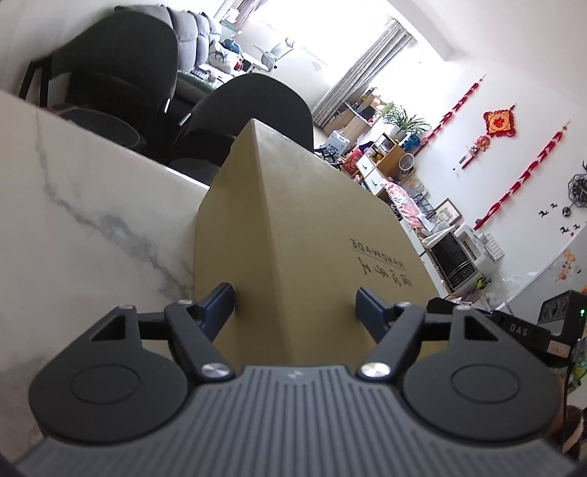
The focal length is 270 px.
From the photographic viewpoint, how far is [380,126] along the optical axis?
359.8 centimetres

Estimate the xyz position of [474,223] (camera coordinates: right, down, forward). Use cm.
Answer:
(163.7, -4.4, 214.9)

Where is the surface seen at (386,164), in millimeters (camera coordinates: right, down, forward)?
(1076, -766, 3128)

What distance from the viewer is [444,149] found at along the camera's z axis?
270.3 centimetres

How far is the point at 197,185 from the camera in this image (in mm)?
350

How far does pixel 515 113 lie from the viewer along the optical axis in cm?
195.8

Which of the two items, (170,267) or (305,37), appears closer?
(170,267)

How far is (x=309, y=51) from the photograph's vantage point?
12.557 feet

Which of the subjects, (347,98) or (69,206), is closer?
(69,206)

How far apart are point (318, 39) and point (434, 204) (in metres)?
3.21

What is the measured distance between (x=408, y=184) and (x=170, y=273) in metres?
3.18

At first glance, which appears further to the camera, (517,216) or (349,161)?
(349,161)

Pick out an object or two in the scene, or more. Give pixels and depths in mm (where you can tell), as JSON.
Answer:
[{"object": "brown cardboard box", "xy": [312, 228]}, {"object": "white marble table", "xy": [73, 220], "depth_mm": 195}]

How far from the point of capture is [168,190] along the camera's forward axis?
30.7cm

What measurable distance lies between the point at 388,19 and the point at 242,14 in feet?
7.88

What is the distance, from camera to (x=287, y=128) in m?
0.93

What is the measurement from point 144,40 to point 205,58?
1679mm

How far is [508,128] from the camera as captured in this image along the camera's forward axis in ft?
6.61
